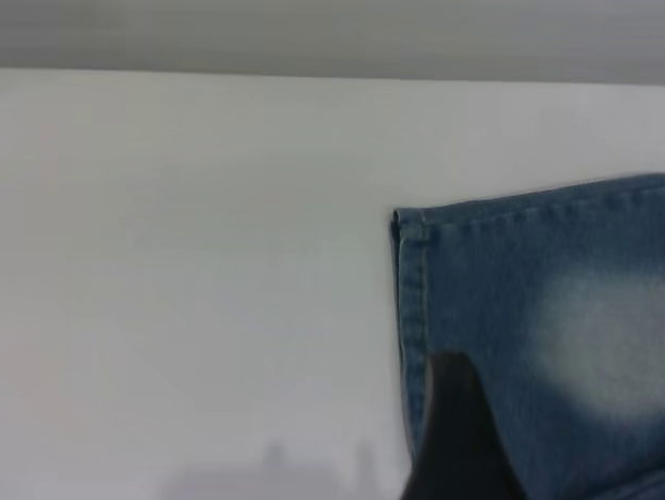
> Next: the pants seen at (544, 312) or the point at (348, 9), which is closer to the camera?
The pants seen at (544, 312)
